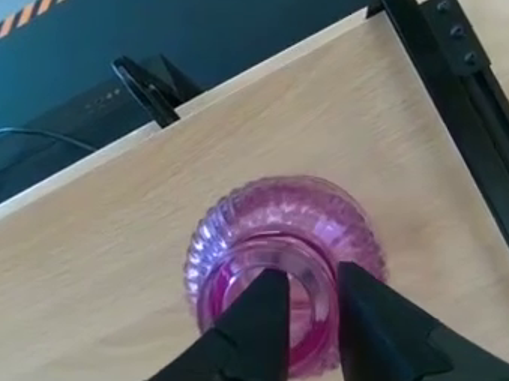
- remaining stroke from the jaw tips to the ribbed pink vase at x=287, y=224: 1.3 cm.
